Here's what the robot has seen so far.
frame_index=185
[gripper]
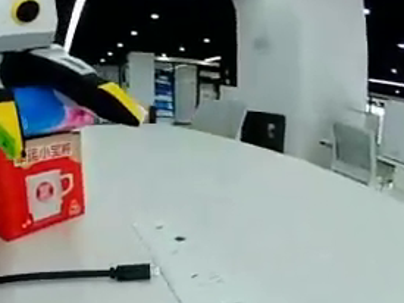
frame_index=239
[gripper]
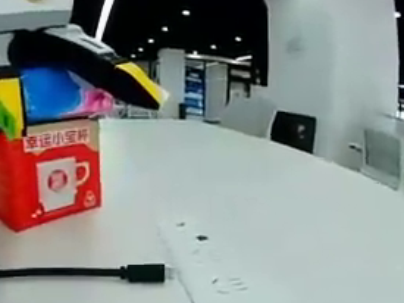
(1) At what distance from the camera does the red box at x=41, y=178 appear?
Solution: 266 millimetres
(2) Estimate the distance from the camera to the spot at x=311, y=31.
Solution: 2760 millimetres
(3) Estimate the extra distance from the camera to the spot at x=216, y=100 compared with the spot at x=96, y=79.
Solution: 6063 millimetres
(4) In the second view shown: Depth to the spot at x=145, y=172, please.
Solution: 500 millimetres
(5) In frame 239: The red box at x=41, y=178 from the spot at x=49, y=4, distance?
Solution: 167 millimetres
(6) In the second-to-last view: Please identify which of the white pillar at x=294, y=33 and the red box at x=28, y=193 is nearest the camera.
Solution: The red box
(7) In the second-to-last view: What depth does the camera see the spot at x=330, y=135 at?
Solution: 2852 millimetres
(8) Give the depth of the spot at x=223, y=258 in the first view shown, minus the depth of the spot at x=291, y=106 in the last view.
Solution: -2855 millimetres
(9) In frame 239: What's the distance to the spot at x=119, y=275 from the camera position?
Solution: 193 millimetres
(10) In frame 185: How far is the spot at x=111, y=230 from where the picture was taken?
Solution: 306 millimetres
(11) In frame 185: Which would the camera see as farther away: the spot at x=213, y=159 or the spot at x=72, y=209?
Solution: The spot at x=213, y=159
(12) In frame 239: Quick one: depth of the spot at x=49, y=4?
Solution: 227 millimetres
